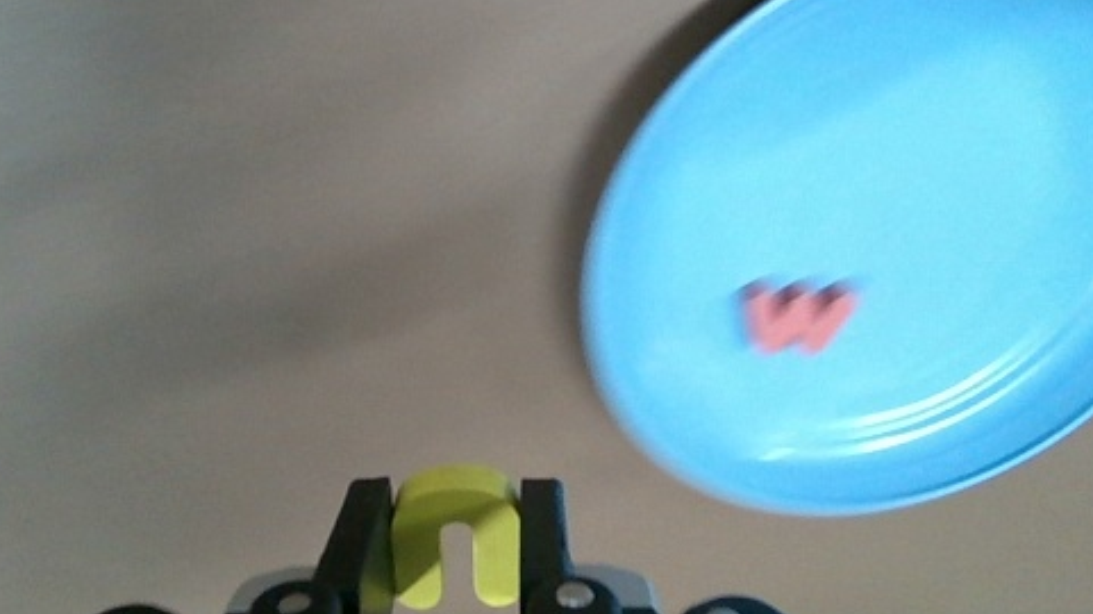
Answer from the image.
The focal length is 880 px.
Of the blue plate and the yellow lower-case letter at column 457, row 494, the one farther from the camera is the blue plate.
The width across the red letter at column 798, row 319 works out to 2.2 cm.
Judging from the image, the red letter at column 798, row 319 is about 3.5 cm long.
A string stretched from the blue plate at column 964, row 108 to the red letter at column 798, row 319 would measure 8.1 cm.
